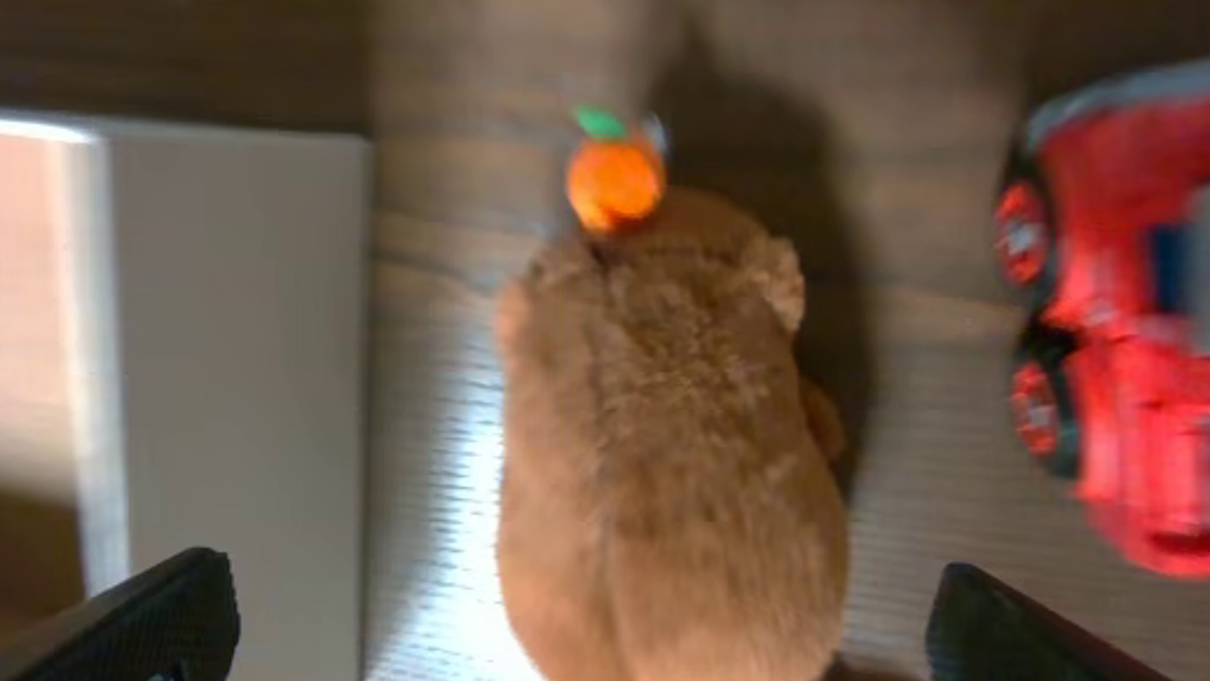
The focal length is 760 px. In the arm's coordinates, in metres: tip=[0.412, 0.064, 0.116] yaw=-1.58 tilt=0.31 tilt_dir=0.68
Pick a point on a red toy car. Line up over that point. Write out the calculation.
Red toy car: at (1164, 200)
Where the gripper would land: (622, 485)
Offset right in the picture: about 0.096 m
Offset up in the picture: about 0.052 m
Picture right, in the arm's axes = (cos(yaw), sin(yaw)) = (cos(-1.58), sin(-1.58)) = (-0.009, -1.000)
Picture up, in the arm's axes = (-sin(yaw), cos(yaw)) = (1.000, -0.009)
Move = offset right * picture right + offset up * picture up = 0.096 * (-0.009, -1.000) + 0.052 * (1.000, -0.009) = (0.051, -0.096) m
Target = tip + move = (0.412, 0.064) + (0.051, -0.096) = (0.463, -0.032) m
Length of the move = sqrt(0.051^2 + (-0.096)^2) = 0.109 m
Lined up already (within 0.02 m)? 0.109 >= 0.02, so no
